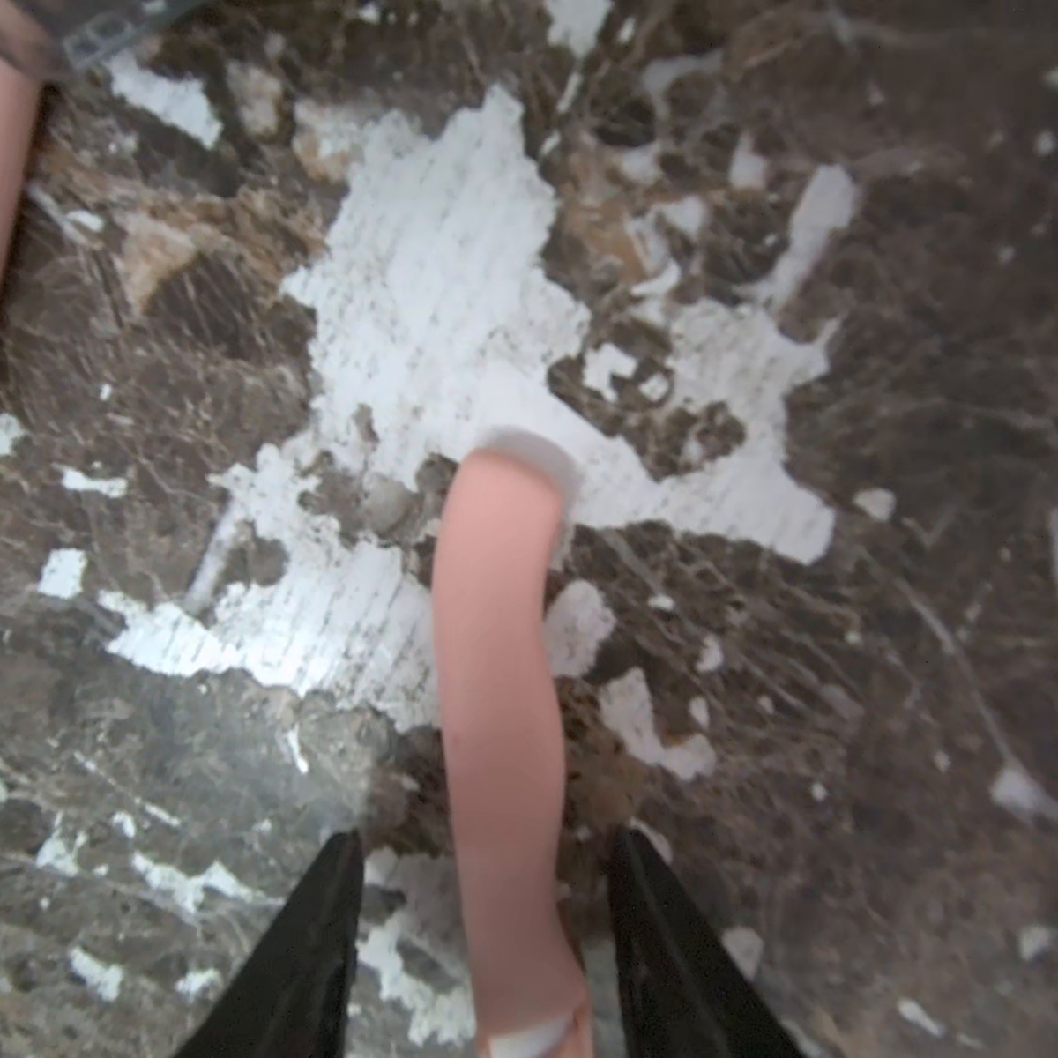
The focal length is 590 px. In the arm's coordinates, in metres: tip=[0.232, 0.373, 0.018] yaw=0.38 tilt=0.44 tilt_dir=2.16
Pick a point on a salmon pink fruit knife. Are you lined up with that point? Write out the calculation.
Salmon pink fruit knife: pixel (496, 660)
Going straight down, the gripper lands at: (484, 869)
Gap right in the picture ≈ 0.002 m
Gap up in the picture ≈ 0.032 m
Picture right, in the arm's axes = (cos(yaw), sin(yaw)) = (cos(0.38), sin(0.38)) = (0.929, 0.371)
Picture up, in the arm's axes = (-sin(yaw), cos(yaw)) = (-0.371, 0.929)
Move = gap right × picture right + gap up × picture up = 0.002 × (0.929, 0.371) + 0.032 × (-0.371, 0.929) = (-0.010, 0.030) m
New position = tip + move = (0.232, 0.373) + (-0.010, 0.030) = (0.222, 0.403) m
Distance to move = √((-0.010)² + 0.030²) = 0.032 m
Lined up (within 0.02 m)? 0.032 ≥ 0.02, so no
